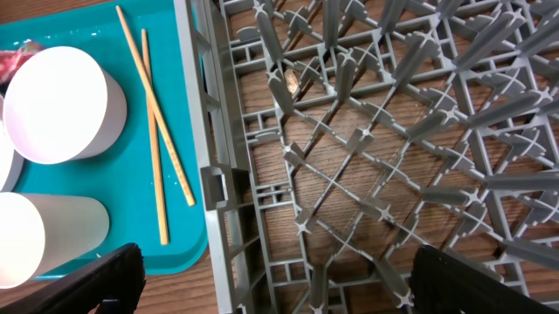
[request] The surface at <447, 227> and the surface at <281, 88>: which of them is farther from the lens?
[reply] the surface at <447, 227>
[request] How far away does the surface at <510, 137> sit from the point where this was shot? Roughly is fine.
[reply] 9 inches
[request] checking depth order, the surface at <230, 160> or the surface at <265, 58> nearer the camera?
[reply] the surface at <230, 160>
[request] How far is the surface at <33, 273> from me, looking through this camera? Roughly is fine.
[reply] 9 inches
